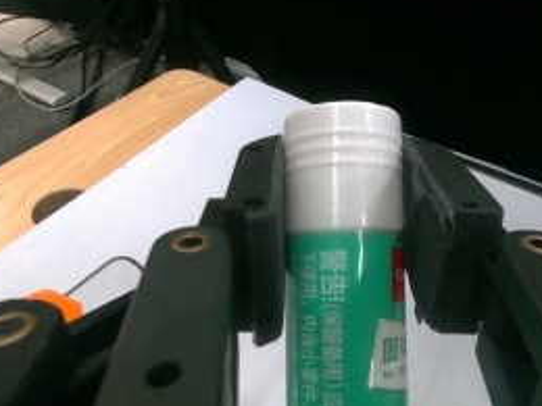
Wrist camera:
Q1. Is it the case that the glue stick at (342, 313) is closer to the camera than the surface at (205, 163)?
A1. yes

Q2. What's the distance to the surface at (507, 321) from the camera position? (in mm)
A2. approx. 71 millimetres

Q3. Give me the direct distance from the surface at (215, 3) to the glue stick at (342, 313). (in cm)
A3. approx. 142.8 centimetres

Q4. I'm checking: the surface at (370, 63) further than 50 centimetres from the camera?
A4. yes

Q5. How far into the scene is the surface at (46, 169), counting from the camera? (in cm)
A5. approx. 42.4 centimetres

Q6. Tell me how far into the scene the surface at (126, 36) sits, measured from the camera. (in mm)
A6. approx. 1769 millimetres

